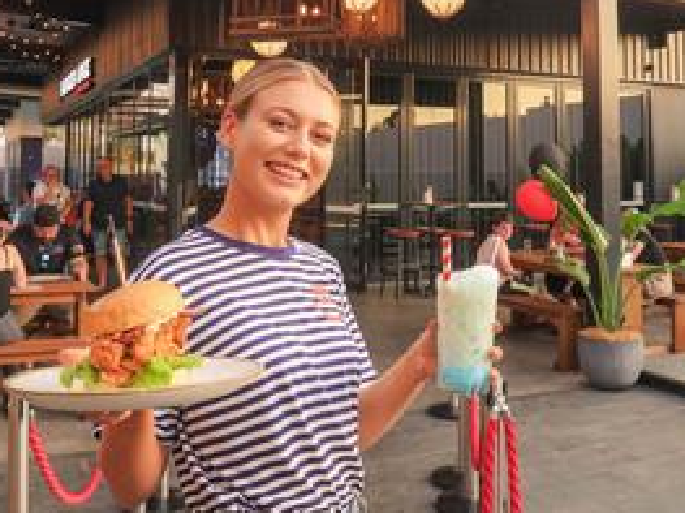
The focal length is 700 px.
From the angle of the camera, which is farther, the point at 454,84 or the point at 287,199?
the point at 454,84

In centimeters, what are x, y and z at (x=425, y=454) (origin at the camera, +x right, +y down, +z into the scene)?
(44, 104, 392)

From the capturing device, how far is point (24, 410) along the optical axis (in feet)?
5.79

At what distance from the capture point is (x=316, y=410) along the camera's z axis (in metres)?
1.23

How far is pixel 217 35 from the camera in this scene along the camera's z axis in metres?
8.69

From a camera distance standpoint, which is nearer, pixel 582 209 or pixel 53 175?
pixel 582 209

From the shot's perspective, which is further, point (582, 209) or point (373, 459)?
point (582, 209)

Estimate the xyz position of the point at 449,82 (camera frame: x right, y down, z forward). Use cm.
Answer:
(161, -267, 1042)

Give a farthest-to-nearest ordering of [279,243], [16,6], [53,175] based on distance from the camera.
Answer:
[16,6], [53,175], [279,243]

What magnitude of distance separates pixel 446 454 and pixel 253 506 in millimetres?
2934

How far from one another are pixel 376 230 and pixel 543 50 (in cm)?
416

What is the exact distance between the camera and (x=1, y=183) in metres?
32.3

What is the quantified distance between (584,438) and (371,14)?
5.32 meters

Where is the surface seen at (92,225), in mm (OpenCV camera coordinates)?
(-3207, -420, 8775)

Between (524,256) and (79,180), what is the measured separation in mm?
11715

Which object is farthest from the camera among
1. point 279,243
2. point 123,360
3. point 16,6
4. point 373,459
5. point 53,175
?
point 16,6

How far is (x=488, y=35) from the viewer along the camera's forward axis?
1058 cm

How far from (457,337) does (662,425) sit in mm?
3721

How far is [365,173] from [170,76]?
118 inches

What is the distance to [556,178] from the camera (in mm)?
4882

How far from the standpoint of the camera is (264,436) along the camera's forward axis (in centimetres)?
118

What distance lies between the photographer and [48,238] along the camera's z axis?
604cm

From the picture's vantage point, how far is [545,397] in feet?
16.5
